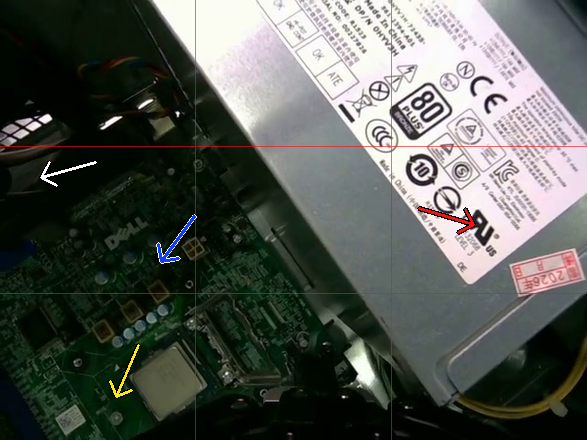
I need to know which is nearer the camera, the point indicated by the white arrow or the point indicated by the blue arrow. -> Going with the point indicated by the white arrow.
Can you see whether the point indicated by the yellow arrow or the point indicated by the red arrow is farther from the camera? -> The point indicated by the yellow arrow is farther.
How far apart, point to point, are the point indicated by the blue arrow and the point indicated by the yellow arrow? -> Straight line: 0.079 meters.
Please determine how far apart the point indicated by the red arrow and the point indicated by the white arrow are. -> About 0.165 meters apart.
